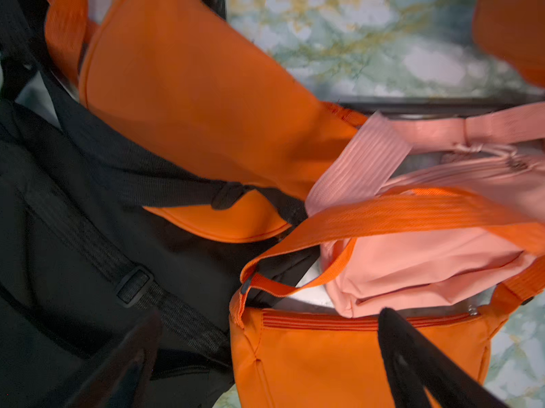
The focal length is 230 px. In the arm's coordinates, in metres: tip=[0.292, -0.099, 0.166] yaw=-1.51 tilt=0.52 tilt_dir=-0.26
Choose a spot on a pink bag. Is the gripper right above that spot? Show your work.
Pink bag: pixel (432, 268)
Spot straight below the gripper: (240, 250)
Gap right in the image ≈ 0.218 m
Gap up in the image ≈ -0.029 m
Image right, in the arm's axes = (cos(yaw), sin(yaw)) = (cos(-1.51), sin(-1.51)) = (0.061, -0.998)
Image up, in the arm's axes = (-sin(yaw), cos(yaw)) = (0.998, 0.061)
Move = gap right · image right + gap up · image up = 0.218 · (0.061, -0.998) + (-0.029) · (0.998, 0.061) = (-0.016, -0.219) m
Goal = tip + move = (0.292, -0.099) + (-0.016, -0.219) = (0.276, -0.318) m
Length of the move = √((-0.016)² + (-0.219)²) = 0.220 m
Lined up (within 0.02 m)? 0.220 ≥ 0.02, so no
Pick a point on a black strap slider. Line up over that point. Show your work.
Black strap slider: pixel (136, 282)
Spot straight below the gripper: (240, 250)
Gap right in the image ≈ -0.097 m
Gap up in the image ≈ -0.025 m
Image right, in the arm's axes = (cos(yaw), sin(yaw)) = (cos(-1.51), sin(-1.51)) = (0.061, -0.998)
Image up, in the arm's axes = (-sin(yaw), cos(yaw)) = (0.998, 0.061)
Move = gap right · image right + gap up · image up = -0.097 · (0.061, -0.998) + (-0.025) · (0.998, 0.061) = (-0.031, 0.095) m
Goal = tip + move = (0.292, -0.099) + (-0.031, 0.095) = (0.261, -0.004) m
Length of the move = √((-0.031)² + 0.095²) = 0.100 m
Lined up before moving (within 0.02 m)? 0.100 ≥ 0.02, so no
